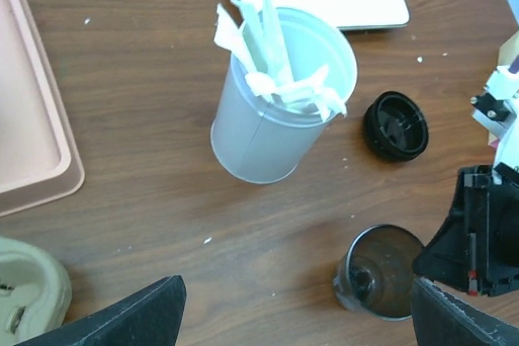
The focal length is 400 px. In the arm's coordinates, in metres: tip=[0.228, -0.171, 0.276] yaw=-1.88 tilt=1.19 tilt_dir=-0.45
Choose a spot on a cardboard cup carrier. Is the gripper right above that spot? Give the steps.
Cardboard cup carrier: at (18, 285)
Going straight down, the gripper lands at: (212, 328)
Error right in the picture ~ -0.157 m
Error up in the picture ~ 0.028 m
Picture right, in the arm's axes = (cos(yaw), sin(yaw)) = (cos(-1.88), sin(-1.88)) = (-0.304, -0.953)
Picture up, in the arm's axes = (-sin(yaw), cos(yaw)) = (0.953, -0.304)
Move = error right * picture right + error up * picture up = -0.157 * (-0.304, -0.953) + 0.028 * (0.953, -0.304) = (0.074, 0.141) m
Goal = tip + move = (0.228, -0.171) + (0.074, 0.141) = (0.302, -0.030) m
Length of the move = sqrt(0.074**2 + 0.141**2) = 0.159 m
Lined up (within 0.02 m)? 0.159 >= 0.02, so no
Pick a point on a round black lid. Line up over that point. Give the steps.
Round black lid: at (397, 125)
Going straight down, the gripper lands at: (212, 328)
Error right in the picture ~ 0.217 m
Error up in the picture ~ 0.267 m
Picture right, in the arm's axes = (cos(yaw), sin(yaw)) = (cos(-1.88), sin(-1.88)) = (-0.304, -0.953)
Picture up, in the arm's axes = (-sin(yaw), cos(yaw)) = (0.953, -0.304)
Move = error right * picture right + error up * picture up = 0.217 * (-0.304, -0.953) + 0.267 * (0.953, -0.304) = (0.188, -0.288) m
Goal = tip + move = (0.228, -0.171) + (0.188, -0.288) = (0.416, -0.459) m
Length of the move = sqrt(0.188**2 + (-0.288)**2) = 0.344 m
Lined up to begin with (within 0.02 m)? 0.344 >= 0.02, so no
